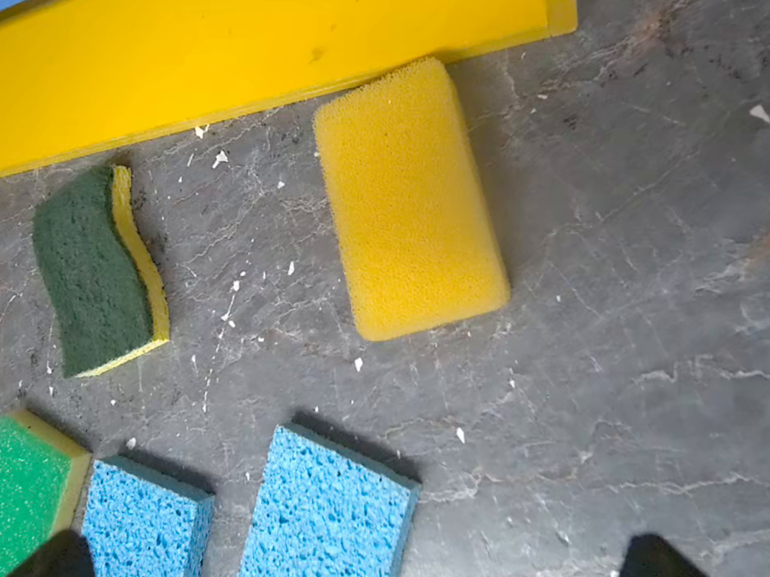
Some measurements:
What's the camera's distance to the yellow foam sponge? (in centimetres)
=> approx. 25.6cm
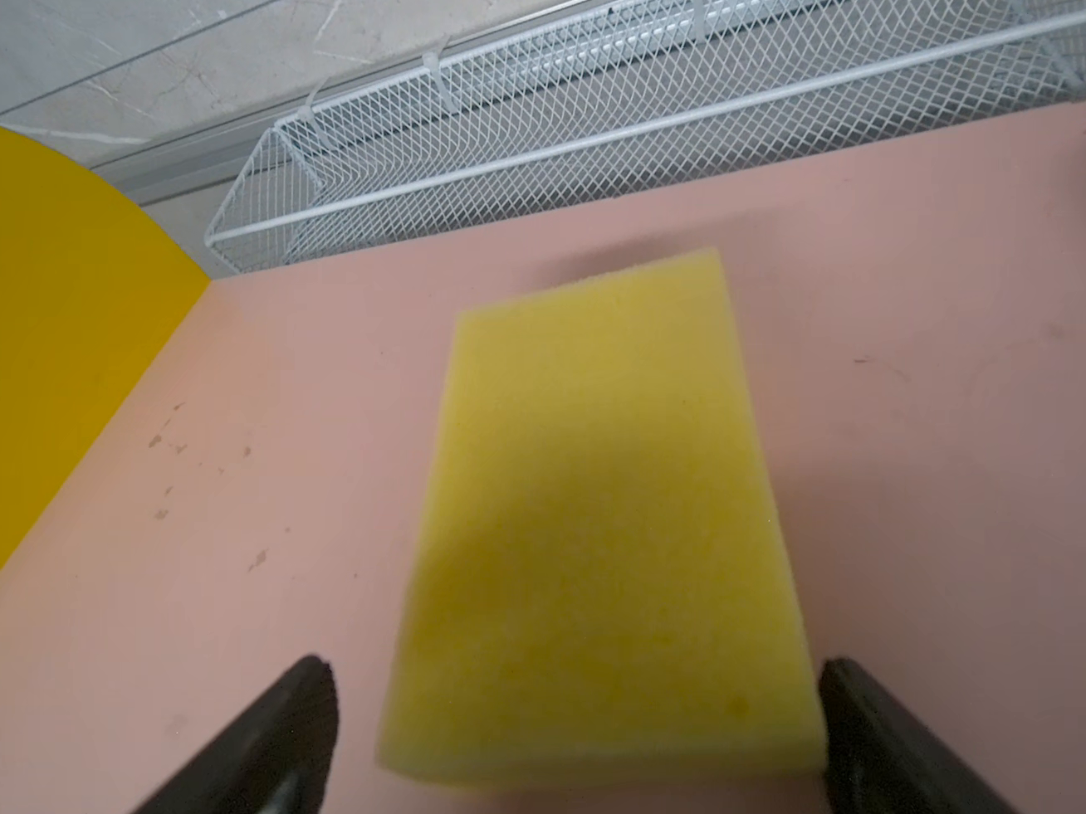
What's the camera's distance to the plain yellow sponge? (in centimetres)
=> approx. 9.8cm
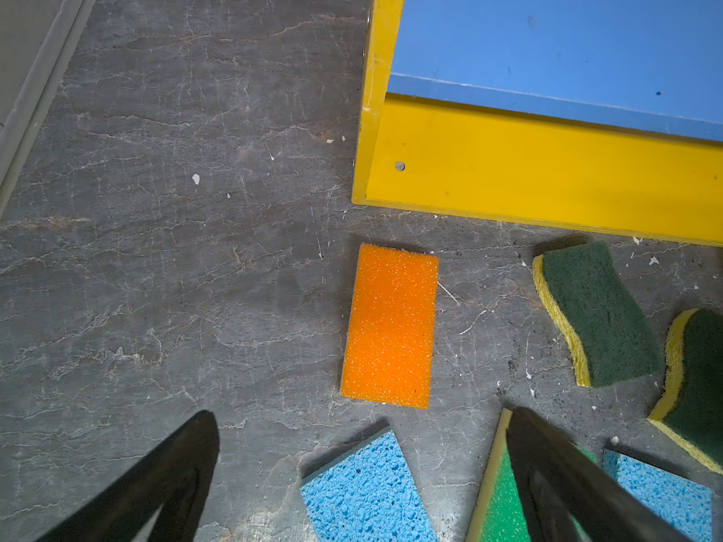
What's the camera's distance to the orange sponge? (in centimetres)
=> approx. 24.2cm
